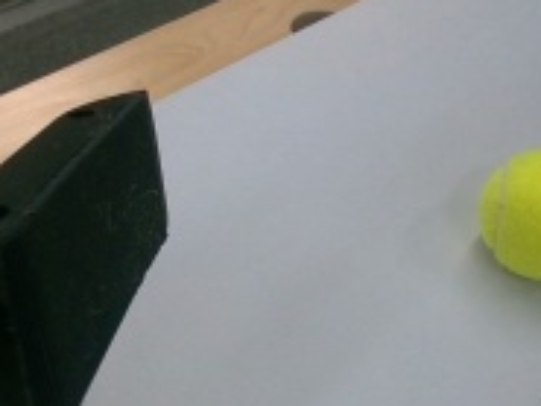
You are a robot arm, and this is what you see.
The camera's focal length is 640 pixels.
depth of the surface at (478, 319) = 307 millimetres.
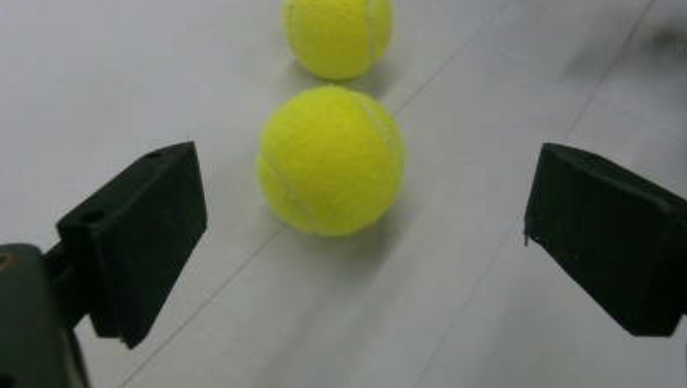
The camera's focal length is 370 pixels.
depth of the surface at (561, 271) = 179 millimetres.
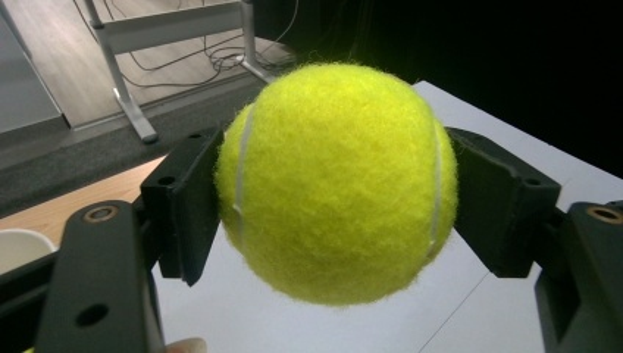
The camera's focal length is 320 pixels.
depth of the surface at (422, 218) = 77 millimetres.
